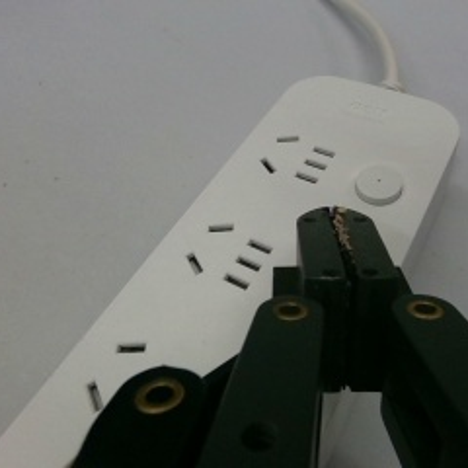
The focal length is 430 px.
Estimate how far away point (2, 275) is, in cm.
16.2
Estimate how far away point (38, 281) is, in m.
0.159
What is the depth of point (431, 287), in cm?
14.6
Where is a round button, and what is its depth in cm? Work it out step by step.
Position in the image: (377, 184)
Edges: (355, 186), (402, 186)
Size in pixels = 402 - 355 = 47 px
True size ≈ 1.4 cm
Depth = focal length · true size / size in pixels = 430 · 1.4 / 47 = 12.8 cm
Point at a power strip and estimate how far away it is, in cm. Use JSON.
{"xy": [350, 147], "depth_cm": 14.4}
